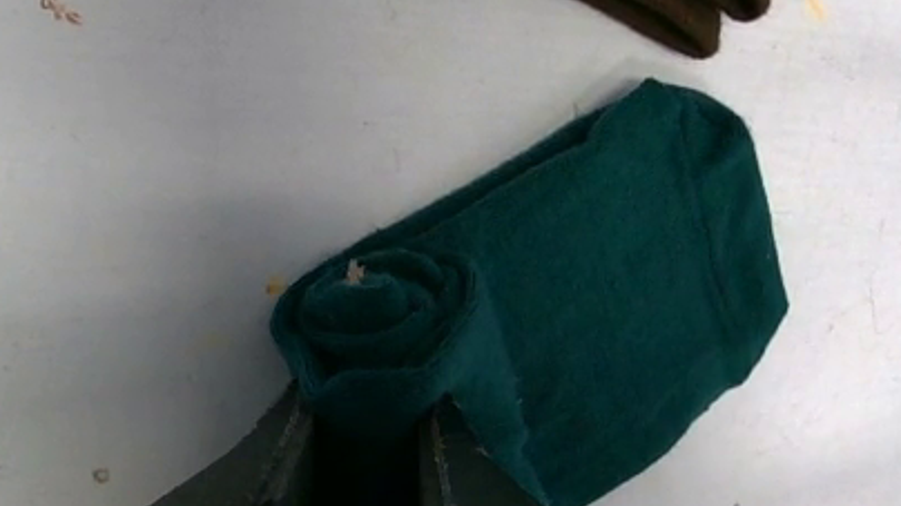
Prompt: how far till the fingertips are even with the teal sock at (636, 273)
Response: 45 mm.

